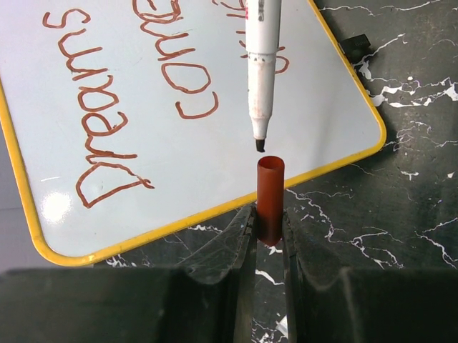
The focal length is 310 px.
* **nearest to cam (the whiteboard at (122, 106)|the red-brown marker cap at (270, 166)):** the red-brown marker cap
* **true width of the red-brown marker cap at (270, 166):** 1 centimetre
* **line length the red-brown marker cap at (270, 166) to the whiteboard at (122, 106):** 15 centimetres
